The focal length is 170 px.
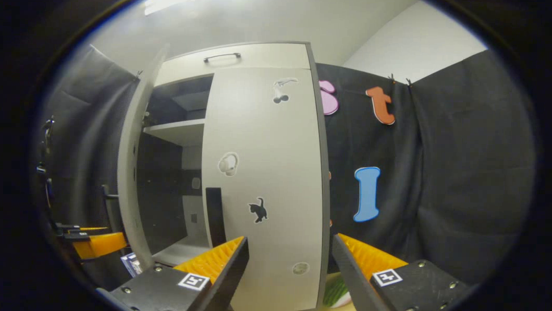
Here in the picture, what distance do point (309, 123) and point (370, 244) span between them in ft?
2.85

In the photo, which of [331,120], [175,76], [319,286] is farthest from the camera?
[331,120]

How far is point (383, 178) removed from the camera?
0.75 metres

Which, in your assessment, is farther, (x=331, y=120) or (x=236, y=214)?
(x=331, y=120)

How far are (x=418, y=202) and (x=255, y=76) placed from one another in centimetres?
108.8

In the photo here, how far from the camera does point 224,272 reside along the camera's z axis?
0.08 meters

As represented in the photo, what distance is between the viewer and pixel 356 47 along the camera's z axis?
5.331 ft

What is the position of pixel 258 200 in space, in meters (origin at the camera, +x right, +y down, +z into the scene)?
(-0.036, 0.102, 0.326)

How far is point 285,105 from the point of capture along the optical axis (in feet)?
1.21

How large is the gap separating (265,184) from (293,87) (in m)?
0.27

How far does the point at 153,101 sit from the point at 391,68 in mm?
1815

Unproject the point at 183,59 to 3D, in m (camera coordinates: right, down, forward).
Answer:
(-0.310, -0.363, 0.406)

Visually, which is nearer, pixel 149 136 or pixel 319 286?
pixel 319 286

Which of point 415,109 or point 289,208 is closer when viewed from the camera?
point 289,208

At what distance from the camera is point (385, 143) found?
768mm

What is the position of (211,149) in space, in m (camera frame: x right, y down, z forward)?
(-0.141, -0.017, 0.346)

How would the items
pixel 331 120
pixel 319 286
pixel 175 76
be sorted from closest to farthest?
1. pixel 319 286
2. pixel 175 76
3. pixel 331 120

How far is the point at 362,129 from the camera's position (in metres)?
0.78

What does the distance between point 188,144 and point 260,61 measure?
1.393 feet

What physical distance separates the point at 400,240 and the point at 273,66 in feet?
3.91

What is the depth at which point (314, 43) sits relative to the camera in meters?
1.67

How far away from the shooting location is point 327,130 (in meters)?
0.77

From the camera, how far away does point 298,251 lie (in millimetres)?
306
